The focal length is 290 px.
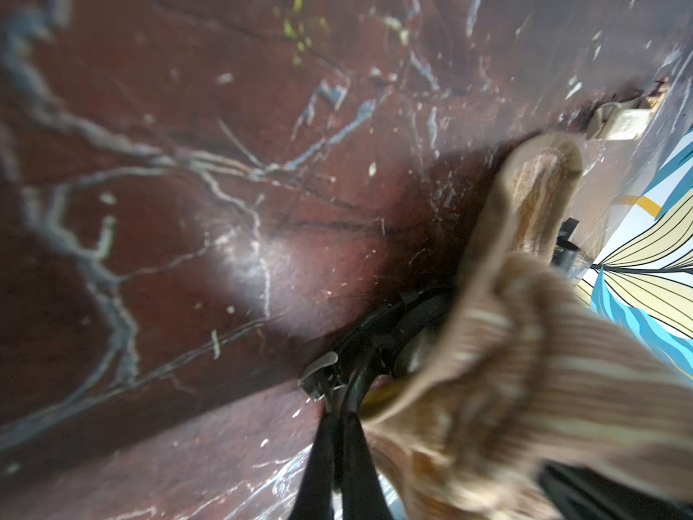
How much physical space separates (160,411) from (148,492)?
0.108 ft

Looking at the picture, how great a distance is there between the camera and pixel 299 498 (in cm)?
6.3

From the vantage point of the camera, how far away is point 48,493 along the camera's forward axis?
0.208ft

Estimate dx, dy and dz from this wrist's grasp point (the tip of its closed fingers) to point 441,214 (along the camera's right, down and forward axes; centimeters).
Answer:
(3.9, -6.6, 1.6)

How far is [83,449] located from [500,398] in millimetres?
102

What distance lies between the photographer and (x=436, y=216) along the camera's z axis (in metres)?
0.110

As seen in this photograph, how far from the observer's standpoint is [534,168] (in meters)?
0.134

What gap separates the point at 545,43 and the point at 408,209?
70mm

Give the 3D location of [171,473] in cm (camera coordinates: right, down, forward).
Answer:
(-5.3, 6.0, 8.6)

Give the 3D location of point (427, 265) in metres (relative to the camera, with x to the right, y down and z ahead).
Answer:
(0.034, 0.002, 0.124)

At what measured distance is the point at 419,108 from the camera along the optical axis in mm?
77

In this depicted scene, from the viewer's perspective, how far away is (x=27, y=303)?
0.146 ft

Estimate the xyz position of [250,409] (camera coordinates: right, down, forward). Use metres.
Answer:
(-0.032, 0.047, 0.096)

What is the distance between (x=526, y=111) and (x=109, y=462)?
0.547 feet

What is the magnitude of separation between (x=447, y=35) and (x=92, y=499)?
0.459 ft

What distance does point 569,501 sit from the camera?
8.2cm

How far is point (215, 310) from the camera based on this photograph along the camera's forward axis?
0.068 metres

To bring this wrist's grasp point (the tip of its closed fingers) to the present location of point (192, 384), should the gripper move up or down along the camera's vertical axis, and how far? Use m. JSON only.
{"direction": "up", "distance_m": 0.020}

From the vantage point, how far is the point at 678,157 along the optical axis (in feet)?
1.597

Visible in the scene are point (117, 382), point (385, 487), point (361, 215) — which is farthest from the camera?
point (385, 487)

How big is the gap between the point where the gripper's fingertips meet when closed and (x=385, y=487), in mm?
153

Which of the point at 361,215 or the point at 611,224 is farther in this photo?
the point at 611,224

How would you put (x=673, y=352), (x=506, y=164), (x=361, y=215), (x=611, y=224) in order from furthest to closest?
1. (x=673, y=352)
2. (x=611, y=224)
3. (x=506, y=164)
4. (x=361, y=215)

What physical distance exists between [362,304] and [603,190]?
0.293 m

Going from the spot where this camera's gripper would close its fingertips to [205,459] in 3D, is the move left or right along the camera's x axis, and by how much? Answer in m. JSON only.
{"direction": "left", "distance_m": 0.044}

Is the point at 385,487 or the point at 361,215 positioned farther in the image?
the point at 385,487
